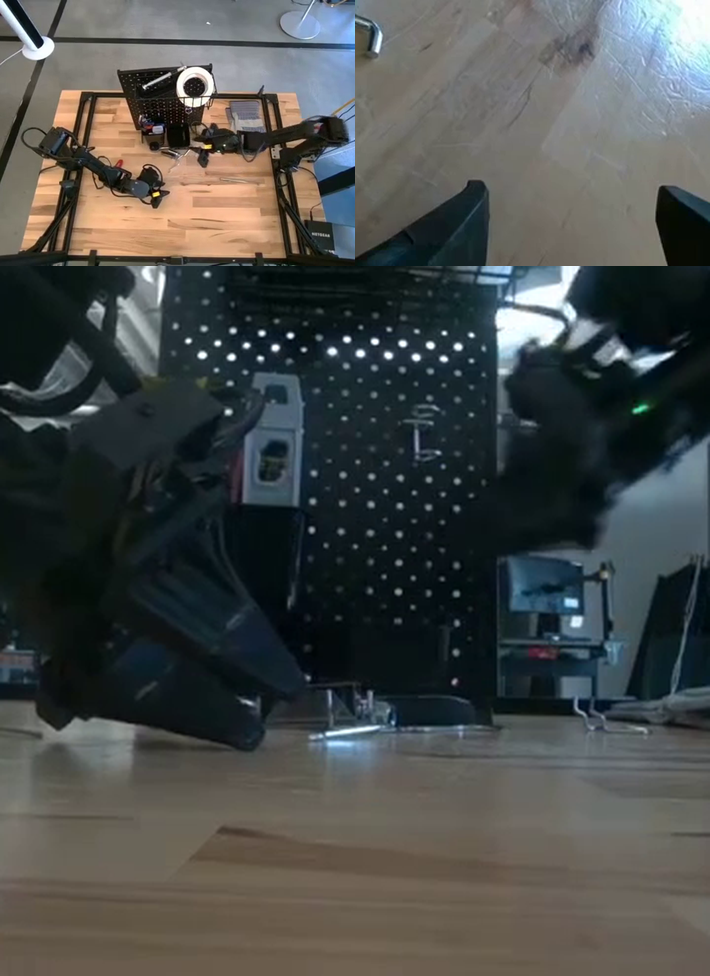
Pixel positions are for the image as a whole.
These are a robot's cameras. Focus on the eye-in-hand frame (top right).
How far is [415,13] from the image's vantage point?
0.132 m

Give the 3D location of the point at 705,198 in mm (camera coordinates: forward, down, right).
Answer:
(157, 26, 69)

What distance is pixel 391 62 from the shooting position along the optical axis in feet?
0.393

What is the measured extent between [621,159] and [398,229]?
0.082 metres

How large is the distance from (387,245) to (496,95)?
0.073m

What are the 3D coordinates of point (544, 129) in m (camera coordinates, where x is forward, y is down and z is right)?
(0.135, -0.001, 0.004)

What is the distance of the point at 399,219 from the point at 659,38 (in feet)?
0.485

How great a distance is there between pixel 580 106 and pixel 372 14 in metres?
0.078

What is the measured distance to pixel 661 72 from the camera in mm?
180

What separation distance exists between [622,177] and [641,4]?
0.099 meters

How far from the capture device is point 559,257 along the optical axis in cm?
11.7

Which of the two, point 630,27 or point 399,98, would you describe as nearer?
point 399,98

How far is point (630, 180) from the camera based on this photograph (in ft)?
0.470

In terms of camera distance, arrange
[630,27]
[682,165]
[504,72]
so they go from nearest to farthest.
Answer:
[504,72] < [682,165] < [630,27]

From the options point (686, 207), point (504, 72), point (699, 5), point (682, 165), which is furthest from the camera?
point (699, 5)

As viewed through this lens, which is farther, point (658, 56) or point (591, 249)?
point (658, 56)

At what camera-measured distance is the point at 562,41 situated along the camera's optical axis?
0.158 m

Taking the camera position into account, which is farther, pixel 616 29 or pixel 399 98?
pixel 616 29

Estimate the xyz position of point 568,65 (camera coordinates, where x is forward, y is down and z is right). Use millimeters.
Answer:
(154, -27, 14)

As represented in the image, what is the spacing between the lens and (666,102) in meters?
0.172

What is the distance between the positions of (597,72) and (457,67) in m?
0.059

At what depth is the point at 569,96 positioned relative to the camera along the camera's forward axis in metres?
0.147

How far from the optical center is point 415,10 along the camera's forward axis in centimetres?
13.2
